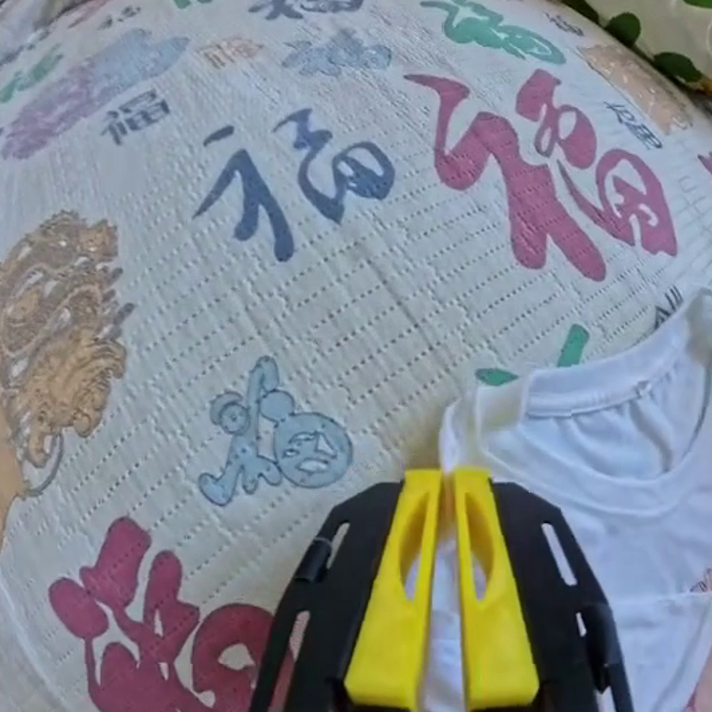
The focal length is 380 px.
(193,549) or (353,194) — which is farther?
(353,194)

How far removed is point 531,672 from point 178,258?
0.736 ft

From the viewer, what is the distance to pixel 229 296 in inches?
7.50

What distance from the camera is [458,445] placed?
0.17 meters

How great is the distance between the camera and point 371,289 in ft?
0.64

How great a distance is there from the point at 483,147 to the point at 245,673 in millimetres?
342

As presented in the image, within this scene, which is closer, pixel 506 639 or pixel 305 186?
pixel 506 639

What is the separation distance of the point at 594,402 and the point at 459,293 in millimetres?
97

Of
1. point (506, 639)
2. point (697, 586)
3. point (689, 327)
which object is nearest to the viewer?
point (506, 639)

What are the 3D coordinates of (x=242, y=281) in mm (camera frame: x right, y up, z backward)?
(-58, 39, -193)

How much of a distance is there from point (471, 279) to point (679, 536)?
20.9 centimetres

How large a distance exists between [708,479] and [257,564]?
0.955ft

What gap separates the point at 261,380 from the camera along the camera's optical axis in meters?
0.18

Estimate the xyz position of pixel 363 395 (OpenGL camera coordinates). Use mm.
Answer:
(3, -18, -177)

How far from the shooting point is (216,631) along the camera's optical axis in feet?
0.46

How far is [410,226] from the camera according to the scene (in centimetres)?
21.1

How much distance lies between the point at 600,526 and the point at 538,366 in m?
0.10

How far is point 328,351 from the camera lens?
0.18 metres

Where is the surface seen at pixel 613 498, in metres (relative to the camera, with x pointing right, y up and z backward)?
(0.140, -0.073, -0.162)

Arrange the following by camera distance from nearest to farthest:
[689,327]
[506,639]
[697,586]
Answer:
1. [506,639]
2. [697,586]
3. [689,327]

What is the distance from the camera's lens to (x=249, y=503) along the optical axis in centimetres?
15.9

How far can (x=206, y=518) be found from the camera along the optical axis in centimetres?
15.5
